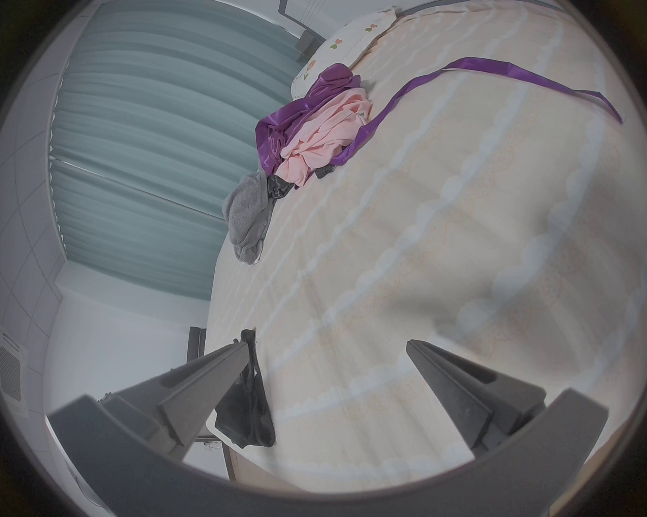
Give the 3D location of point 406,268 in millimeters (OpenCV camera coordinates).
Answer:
(66, 7, 131)

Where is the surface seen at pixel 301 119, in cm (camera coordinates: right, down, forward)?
(-3.7, -23.8, 25.0)

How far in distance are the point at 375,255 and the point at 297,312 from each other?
0.136 meters

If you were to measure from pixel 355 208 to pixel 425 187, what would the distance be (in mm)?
84

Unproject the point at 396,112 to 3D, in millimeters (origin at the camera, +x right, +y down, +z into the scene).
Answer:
(96, -192, 176)

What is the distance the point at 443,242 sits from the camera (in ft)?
0.366

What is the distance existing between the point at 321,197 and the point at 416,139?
0.522 ft

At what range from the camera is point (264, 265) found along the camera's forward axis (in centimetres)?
38.8

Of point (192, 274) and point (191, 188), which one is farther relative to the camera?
point (192, 274)

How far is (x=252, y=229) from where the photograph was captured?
0.439 meters

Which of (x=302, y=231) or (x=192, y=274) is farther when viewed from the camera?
(x=192, y=274)

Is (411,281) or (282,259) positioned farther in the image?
(282,259)

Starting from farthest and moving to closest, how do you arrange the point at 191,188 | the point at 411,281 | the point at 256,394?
the point at 191,188, the point at 256,394, the point at 411,281

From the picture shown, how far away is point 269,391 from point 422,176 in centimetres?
35.8

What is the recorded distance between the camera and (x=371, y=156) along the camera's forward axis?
19.7 centimetres

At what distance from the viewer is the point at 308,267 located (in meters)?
0.240

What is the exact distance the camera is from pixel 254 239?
1.433 ft

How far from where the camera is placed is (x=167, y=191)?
1.217 metres

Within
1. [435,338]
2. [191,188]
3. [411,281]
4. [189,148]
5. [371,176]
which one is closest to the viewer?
[435,338]

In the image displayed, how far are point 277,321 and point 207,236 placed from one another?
74.03 inches

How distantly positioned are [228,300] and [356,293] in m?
0.618

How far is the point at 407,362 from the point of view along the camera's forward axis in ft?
0.350

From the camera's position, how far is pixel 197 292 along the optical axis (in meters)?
2.261
